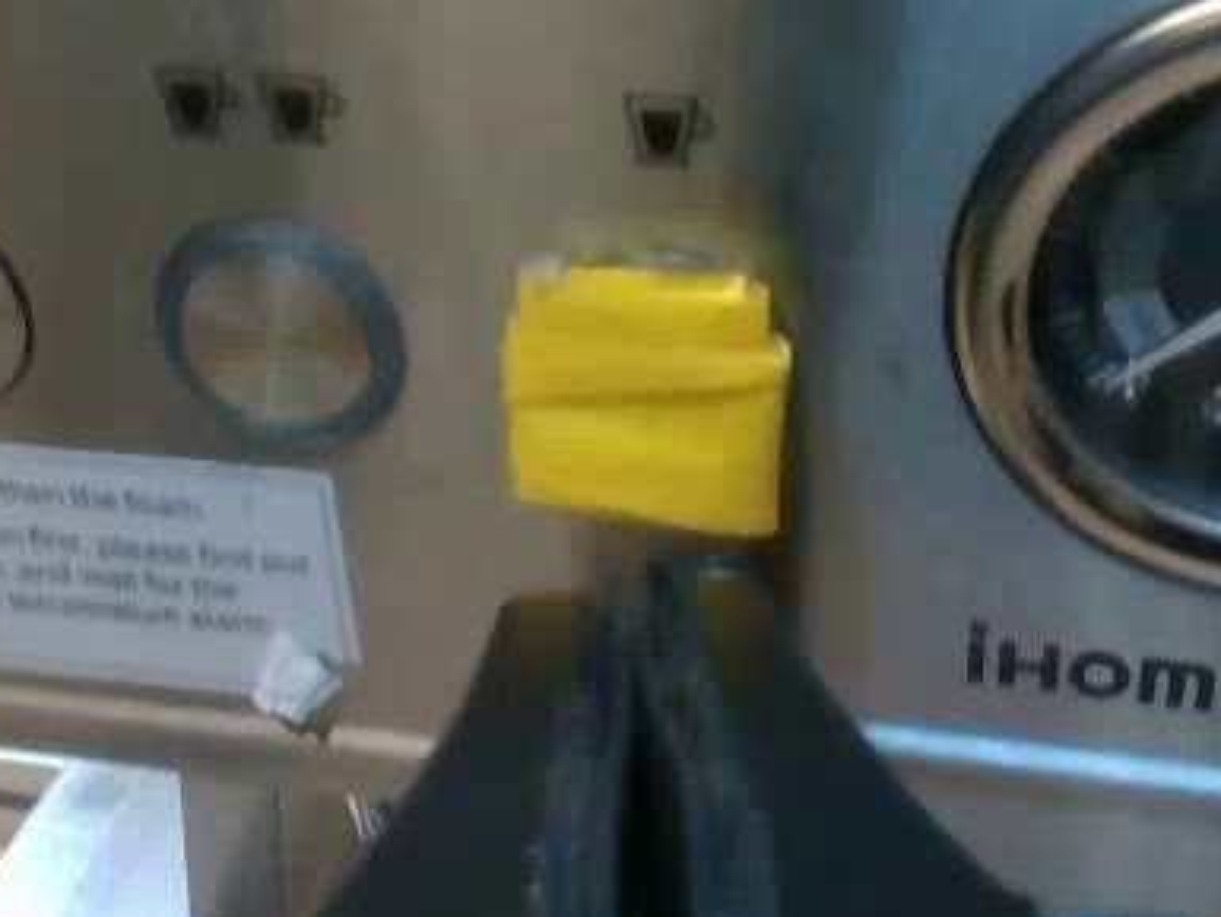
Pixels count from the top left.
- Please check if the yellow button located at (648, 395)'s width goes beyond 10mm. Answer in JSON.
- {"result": true}
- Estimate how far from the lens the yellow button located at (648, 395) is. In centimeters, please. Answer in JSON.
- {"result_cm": 13.8}
